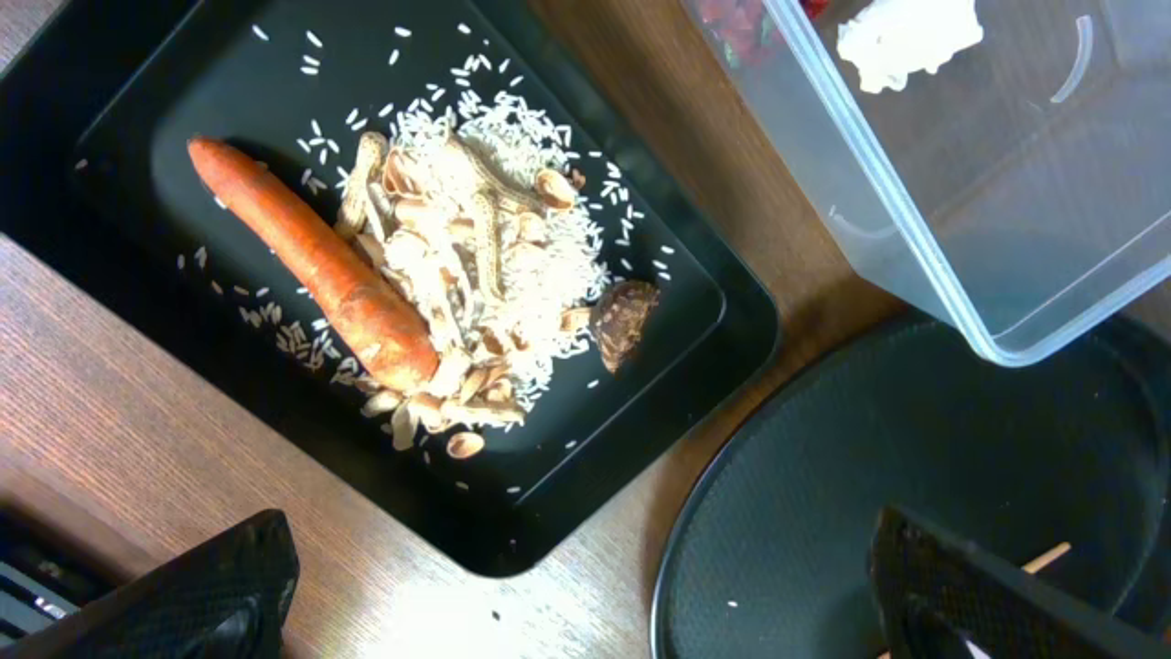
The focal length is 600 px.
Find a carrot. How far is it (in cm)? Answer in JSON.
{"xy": [379, 326], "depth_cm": 24.4}
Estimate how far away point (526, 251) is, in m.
0.26
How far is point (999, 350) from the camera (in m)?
0.21
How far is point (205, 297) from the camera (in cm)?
25.6
